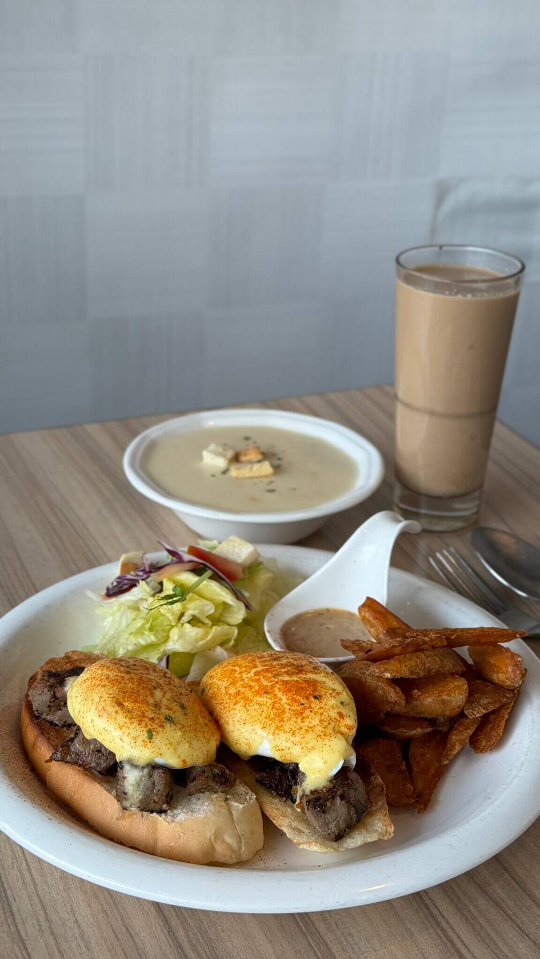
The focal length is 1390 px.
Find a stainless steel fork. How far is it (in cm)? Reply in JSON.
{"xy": [478, 589], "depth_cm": 78.5}
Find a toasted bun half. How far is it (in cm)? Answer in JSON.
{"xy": [143, 829], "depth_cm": 57.5}
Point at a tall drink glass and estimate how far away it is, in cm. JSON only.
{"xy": [450, 376], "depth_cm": 81.9}
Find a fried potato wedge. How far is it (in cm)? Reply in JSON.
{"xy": [455, 636], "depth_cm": 66.1}
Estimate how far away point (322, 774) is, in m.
0.579
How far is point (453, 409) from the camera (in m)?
0.831
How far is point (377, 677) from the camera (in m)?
0.627
